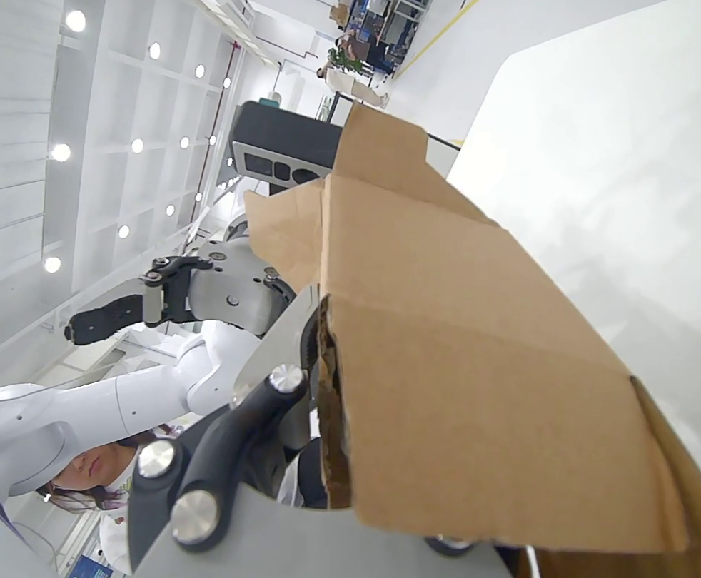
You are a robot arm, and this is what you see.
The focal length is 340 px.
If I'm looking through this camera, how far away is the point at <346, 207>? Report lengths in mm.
~111 mm.
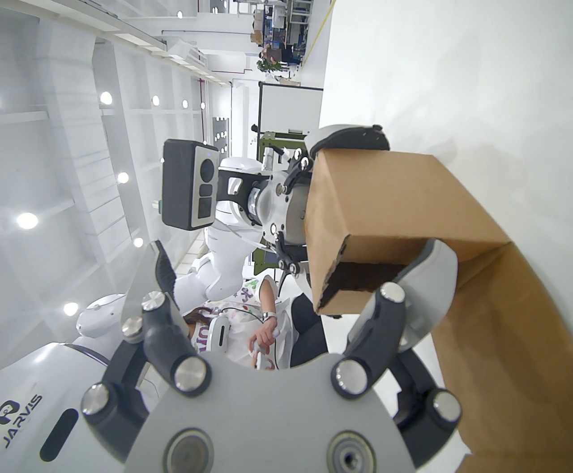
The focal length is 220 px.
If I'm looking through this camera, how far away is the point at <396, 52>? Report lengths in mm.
~185 mm.
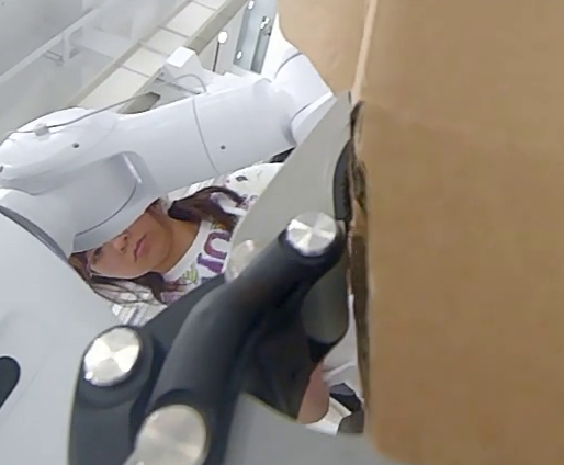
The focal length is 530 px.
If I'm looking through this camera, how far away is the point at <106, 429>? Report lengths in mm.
~76 mm.
